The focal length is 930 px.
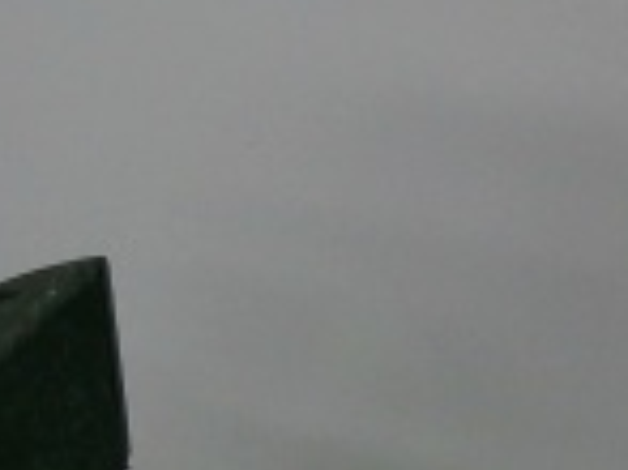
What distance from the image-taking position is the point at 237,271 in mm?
146

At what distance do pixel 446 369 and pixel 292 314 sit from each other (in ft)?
0.081

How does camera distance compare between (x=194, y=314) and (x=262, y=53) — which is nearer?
(x=194, y=314)

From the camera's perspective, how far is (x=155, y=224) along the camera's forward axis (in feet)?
0.504

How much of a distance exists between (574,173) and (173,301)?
0.067 m

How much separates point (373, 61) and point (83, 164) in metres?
0.054

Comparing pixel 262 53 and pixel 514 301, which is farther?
pixel 262 53

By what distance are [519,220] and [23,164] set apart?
84 mm

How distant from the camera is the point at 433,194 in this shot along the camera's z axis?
0.494ft

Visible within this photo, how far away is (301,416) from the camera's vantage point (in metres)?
0.130

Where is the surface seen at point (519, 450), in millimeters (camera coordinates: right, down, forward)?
(28, 29, 124)

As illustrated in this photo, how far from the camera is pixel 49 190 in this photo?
161mm

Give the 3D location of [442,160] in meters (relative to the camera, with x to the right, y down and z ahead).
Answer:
(0.022, -0.013, 0.155)

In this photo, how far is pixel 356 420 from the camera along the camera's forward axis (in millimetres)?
128

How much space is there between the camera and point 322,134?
0.530 feet

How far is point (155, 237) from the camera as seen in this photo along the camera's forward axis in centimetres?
15.2

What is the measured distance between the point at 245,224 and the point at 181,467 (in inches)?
1.60

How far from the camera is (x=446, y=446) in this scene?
0.410 feet

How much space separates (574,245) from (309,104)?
5.4 centimetres

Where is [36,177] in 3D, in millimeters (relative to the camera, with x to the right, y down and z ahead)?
(-45, -10, 163)

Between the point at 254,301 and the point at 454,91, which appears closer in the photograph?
the point at 254,301
